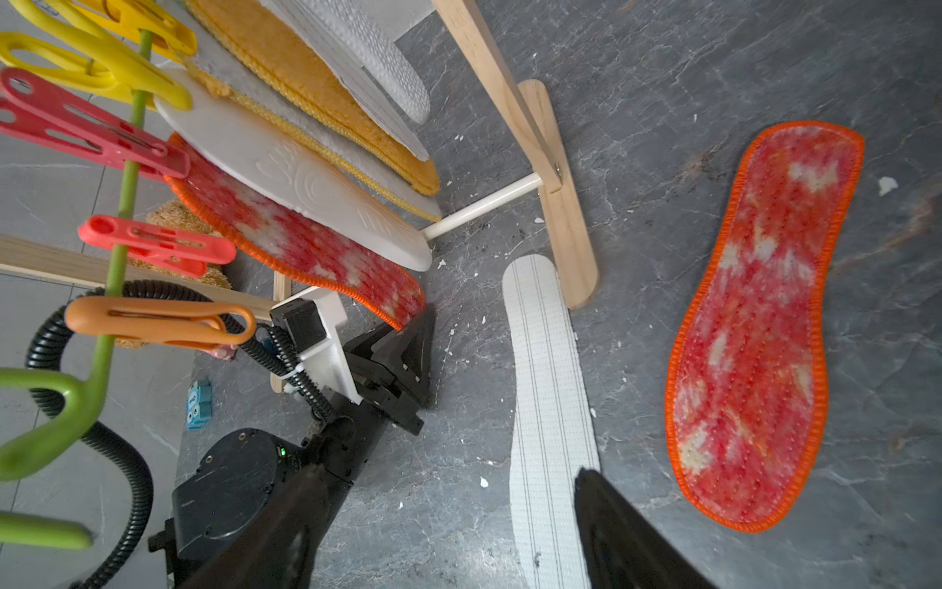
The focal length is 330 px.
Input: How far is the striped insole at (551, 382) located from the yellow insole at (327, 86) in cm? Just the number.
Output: 27.6
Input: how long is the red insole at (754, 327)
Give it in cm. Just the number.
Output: 24.8
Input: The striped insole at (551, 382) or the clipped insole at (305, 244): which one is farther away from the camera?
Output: striped insole
